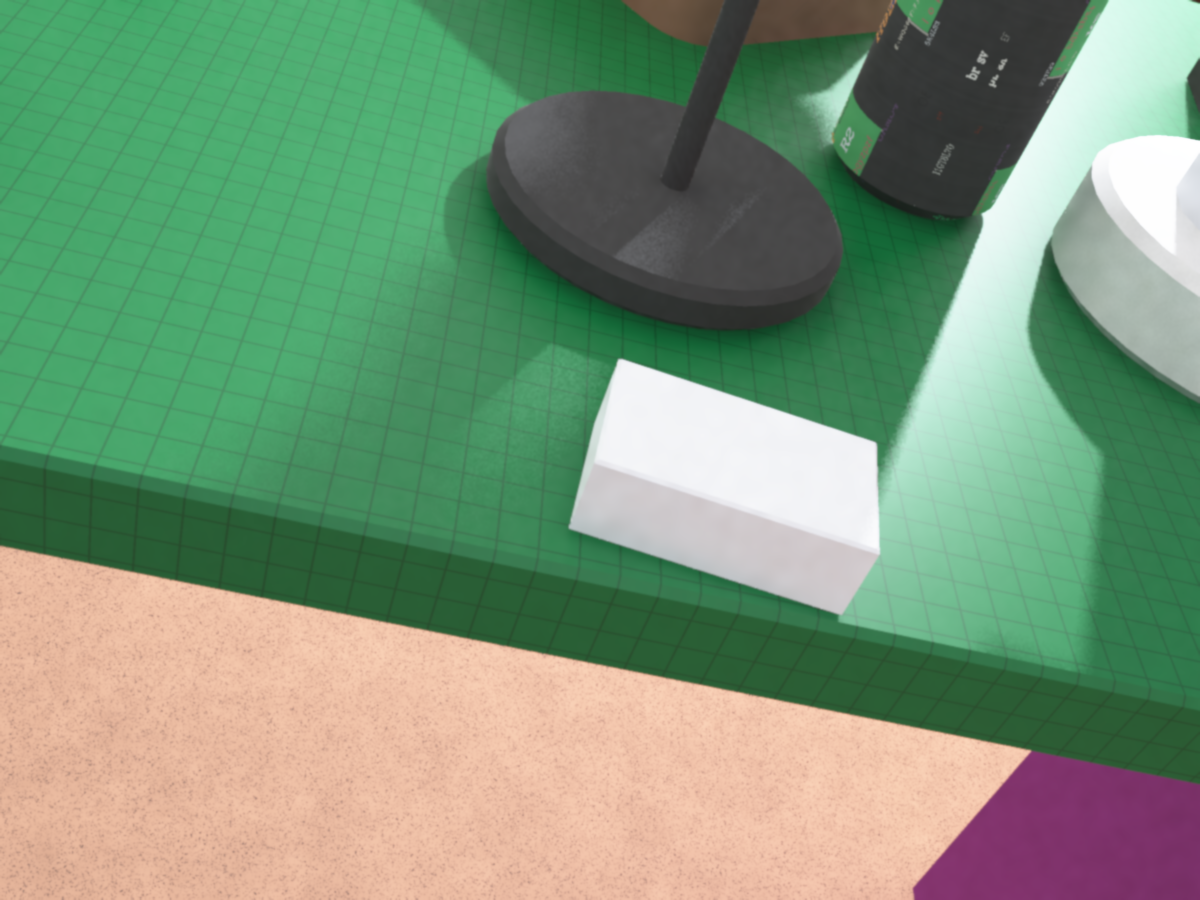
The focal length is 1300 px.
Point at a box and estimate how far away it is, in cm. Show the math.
Pixel: (730, 488)
Opposite edges: (590, 442), (878, 534)
Span in pixels = √((878 - 590)² + (534 - 442)²) = 302 px
Real span ≈ 6.5 cm
Depth = focal length × real span / span in pixels = 1300 × 6.5 / 302 = 28.0 cm
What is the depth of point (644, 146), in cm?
39.6
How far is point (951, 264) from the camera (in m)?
0.426
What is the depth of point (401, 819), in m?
1.286
